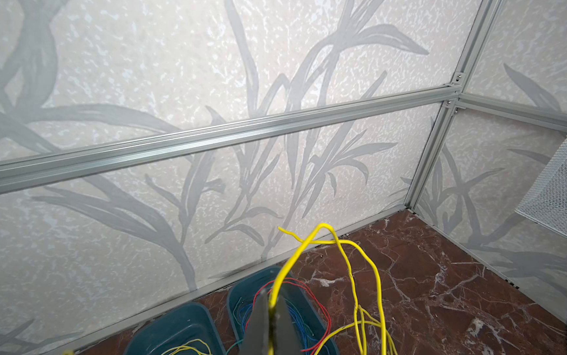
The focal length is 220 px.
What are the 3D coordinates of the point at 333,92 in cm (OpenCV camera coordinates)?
(11.0, -17.6, 50.2)

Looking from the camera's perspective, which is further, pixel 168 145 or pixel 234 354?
pixel 234 354

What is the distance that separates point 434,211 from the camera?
82.3 centimetres

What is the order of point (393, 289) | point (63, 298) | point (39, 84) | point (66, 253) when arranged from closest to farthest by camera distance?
point (39, 84) → point (66, 253) → point (63, 298) → point (393, 289)

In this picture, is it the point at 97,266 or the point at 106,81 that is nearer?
the point at 106,81

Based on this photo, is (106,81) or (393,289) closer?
(106,81)

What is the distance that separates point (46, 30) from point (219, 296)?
54.7cm

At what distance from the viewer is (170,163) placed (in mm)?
399

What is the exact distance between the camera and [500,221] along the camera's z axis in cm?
65.8

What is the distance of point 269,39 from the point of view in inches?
15.21

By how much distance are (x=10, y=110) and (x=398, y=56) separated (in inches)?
27.79

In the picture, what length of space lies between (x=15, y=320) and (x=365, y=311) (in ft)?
2.37

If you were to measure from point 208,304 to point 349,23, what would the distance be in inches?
25.92

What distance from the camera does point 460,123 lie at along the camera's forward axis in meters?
0.69

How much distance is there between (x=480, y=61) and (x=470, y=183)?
320mm

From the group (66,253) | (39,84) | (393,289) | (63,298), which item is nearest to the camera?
(39,84)

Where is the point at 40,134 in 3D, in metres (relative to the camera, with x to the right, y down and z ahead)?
(-0.345, -0.056, 0.292)

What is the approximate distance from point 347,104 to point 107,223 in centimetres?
53.5

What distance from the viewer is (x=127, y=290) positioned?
0.48 m

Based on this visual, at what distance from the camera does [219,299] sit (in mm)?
535

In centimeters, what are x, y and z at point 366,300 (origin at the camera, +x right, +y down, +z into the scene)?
(20.5, 28.6, 54.9)

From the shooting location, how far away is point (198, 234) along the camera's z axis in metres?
0.50

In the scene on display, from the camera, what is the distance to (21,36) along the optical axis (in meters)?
0.25
